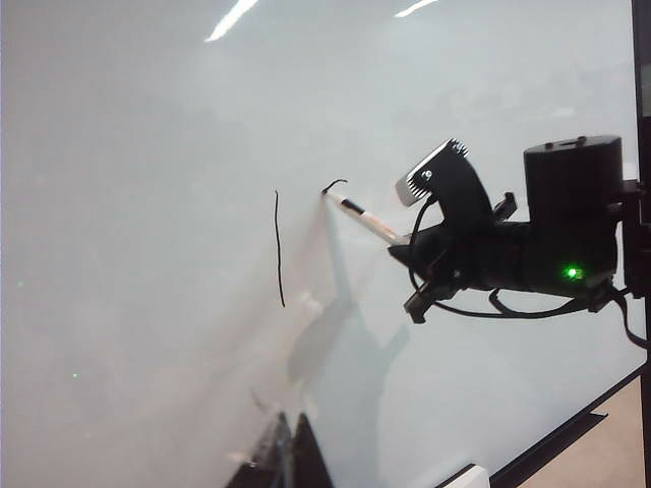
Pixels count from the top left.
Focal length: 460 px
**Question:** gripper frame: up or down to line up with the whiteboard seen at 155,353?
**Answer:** down

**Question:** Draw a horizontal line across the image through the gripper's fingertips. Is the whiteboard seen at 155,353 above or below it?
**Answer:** above

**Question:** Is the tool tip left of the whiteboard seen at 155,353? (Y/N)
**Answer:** N

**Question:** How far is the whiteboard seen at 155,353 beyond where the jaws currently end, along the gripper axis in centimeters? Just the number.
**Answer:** 28.1

